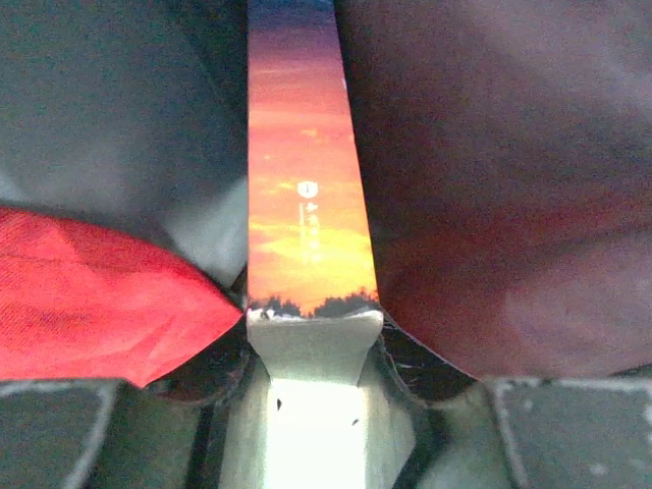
Tell me the distance between the camera and pixel x=158, y=211.
1: 10 cm
2: 19 cm
3: 6 cm
4: 34 cm
2
What's the camera's distance to pixel x=130, y=33?
1: 46 cm
2: 26 cm
3: 15 cm
3
Quick one: depth of pixel x=293, y=296?
1: 9 cm
2: 17 cm
3: 3 cm
4: 5 cm
1
Depth estimate for the sunset cover near x=307, y=204, please.
1: 4 cm
2: 11 cm
3: 3 cm
4: 7 cm
2
Let me know the depth of pixel x=351, y=339.
1: 10 cm
2: 7 cm
1
